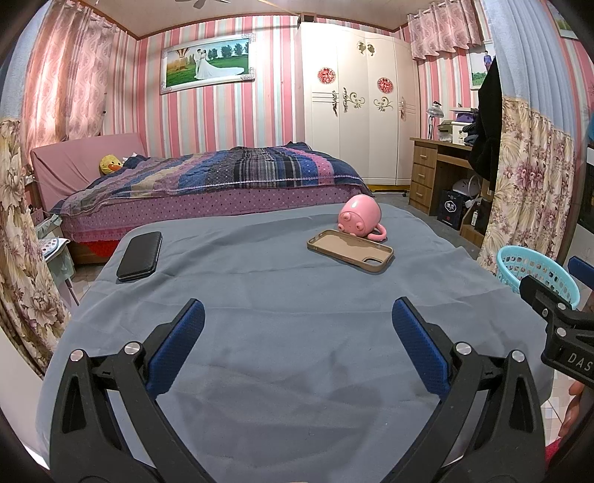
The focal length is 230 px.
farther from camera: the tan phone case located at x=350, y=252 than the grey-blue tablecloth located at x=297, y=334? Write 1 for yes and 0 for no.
1

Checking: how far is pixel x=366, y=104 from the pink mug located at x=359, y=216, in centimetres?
250.3 centimetres

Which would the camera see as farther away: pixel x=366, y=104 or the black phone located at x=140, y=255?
Pixel x=366, y=104

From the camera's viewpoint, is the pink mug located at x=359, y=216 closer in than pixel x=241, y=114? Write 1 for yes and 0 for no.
1

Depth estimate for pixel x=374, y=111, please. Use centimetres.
232.8 centimetres

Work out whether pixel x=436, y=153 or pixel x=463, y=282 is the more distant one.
Pixel x=436, y=153

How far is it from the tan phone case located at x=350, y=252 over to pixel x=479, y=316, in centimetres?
24.1 centimetres

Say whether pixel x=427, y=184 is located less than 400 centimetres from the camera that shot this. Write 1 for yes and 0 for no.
1

